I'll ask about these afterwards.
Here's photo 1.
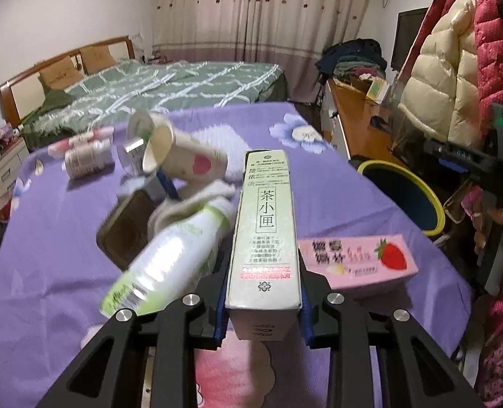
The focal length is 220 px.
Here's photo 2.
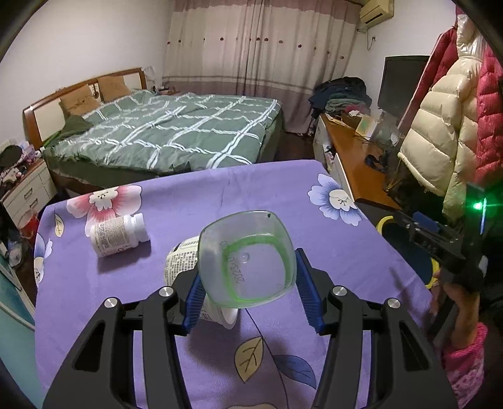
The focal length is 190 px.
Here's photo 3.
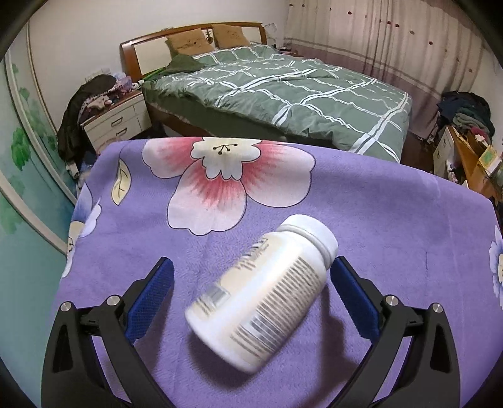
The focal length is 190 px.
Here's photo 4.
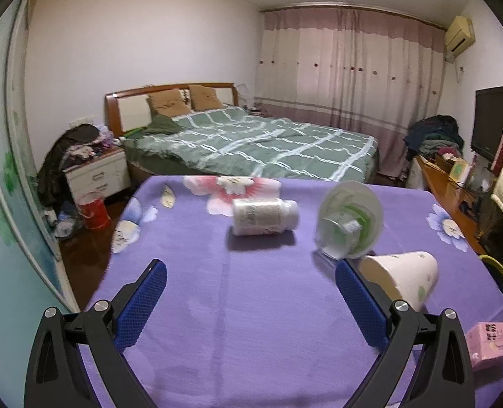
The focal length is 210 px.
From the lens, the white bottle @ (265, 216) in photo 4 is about 9.9 inches away.
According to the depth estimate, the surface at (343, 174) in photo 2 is 36.1 inches from the camera.
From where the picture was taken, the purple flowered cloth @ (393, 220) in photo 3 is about 5.3 inches away.
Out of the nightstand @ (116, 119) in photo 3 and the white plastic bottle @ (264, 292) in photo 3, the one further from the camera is the nightstand.
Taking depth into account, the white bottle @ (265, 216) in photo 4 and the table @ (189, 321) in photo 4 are 5.8 inches apart.
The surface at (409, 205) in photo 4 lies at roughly 13.2 inches from the camera.
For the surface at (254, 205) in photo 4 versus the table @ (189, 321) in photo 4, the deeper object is the surface at (254, 205) in photo 4.
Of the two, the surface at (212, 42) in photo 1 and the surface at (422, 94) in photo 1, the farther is the surface at (212, 42) in photo 1.
